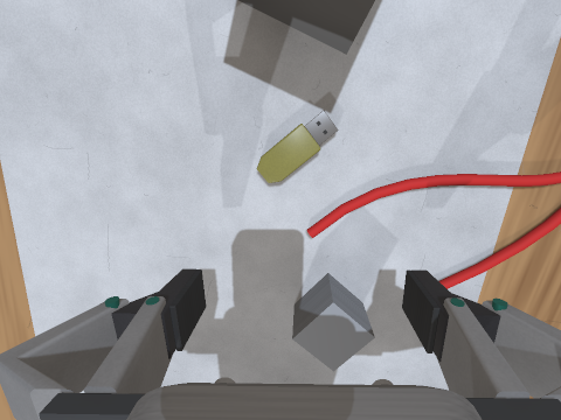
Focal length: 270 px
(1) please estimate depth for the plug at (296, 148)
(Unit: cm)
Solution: Around 13.4 centimetres
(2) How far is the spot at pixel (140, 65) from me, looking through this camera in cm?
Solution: Around 13.8 centimetres
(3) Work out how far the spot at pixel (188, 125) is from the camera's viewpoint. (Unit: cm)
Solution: Around 14.3 centimetres
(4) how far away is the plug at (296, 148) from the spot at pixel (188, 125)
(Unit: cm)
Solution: Around 5.7 centimetres
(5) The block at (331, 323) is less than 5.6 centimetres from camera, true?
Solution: No
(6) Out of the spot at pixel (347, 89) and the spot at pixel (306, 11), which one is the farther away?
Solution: The spot at pixel (347, 89)
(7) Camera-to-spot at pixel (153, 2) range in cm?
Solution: Around 13.0 centimetres
